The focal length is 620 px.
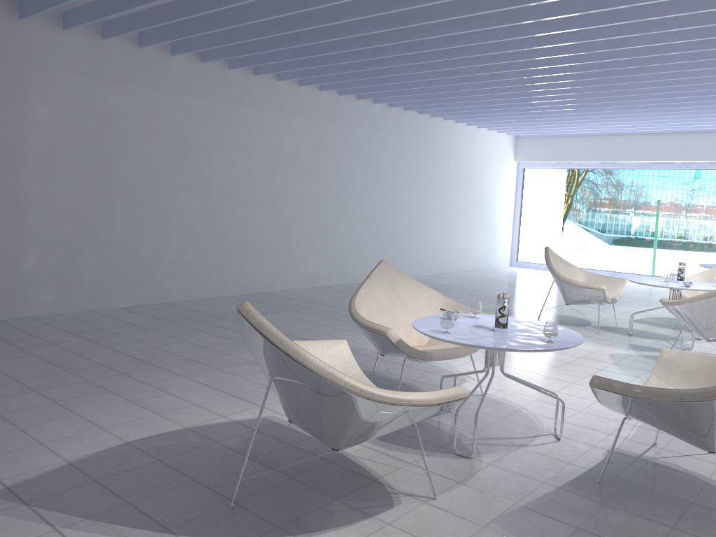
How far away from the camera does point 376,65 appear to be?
6.20 metres

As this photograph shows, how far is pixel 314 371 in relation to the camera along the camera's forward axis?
207cm

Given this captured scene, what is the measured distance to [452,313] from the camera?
126 inches

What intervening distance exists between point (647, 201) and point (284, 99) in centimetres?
793

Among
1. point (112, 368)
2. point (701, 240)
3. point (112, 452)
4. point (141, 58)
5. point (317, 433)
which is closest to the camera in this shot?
point (317, 433)

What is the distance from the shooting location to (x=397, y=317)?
3916 mm

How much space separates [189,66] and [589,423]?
5046 millimetres

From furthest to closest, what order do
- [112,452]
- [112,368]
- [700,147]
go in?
[700,147], [112,368], [112,452]

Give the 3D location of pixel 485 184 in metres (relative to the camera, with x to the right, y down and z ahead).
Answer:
(2.26, -1.49, 10.98)

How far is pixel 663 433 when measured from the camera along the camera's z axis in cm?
325

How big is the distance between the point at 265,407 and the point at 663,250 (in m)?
10.5

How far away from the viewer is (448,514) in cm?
228

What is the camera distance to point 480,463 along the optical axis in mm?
2747

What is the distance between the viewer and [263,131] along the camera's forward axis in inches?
278

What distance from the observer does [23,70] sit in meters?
5.10

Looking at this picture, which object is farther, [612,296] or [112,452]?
[612,296]

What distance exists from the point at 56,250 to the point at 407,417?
4372 millimetres

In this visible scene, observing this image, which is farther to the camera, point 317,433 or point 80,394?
point 80,394

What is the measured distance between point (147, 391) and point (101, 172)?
2.94 m

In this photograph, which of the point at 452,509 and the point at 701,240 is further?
the point at 701,240

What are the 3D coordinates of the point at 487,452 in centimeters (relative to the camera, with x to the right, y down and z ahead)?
(60, 85, 287)

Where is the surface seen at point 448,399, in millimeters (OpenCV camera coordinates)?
(323, 468, 2211)

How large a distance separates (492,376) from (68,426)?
2.04m
